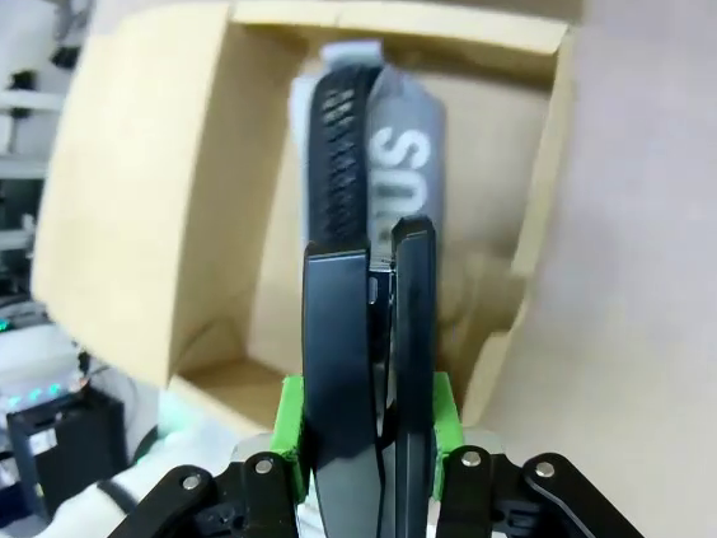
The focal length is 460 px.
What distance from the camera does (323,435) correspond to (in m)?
0.121

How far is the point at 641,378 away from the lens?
0.778 ft

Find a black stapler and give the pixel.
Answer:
(347, 345)

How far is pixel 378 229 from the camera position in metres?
0.253

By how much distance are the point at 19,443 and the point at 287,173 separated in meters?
1.820

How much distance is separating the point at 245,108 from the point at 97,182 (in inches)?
4.98

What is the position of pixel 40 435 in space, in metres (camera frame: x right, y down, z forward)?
(-1.215, 0.626, 1.395)

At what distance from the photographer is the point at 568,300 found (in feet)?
0.832

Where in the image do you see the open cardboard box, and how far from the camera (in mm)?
(151,219), 268 mm

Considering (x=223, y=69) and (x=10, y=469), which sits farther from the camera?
(x=10, y=469)

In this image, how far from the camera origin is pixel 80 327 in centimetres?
31.0

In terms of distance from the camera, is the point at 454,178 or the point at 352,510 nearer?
the point at 352,510

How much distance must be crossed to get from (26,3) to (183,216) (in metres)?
3.166

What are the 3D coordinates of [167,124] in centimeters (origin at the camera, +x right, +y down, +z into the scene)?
(-11.5, -8.9, 25.7)

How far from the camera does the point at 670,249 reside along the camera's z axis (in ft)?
0.739

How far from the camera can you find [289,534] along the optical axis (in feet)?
0.265

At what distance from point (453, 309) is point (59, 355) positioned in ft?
6.936

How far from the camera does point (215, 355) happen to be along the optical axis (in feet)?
1.034

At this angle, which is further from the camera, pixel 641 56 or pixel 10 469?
pixel 10 469

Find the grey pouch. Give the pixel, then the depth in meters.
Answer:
(403, 167), 0.252 meters
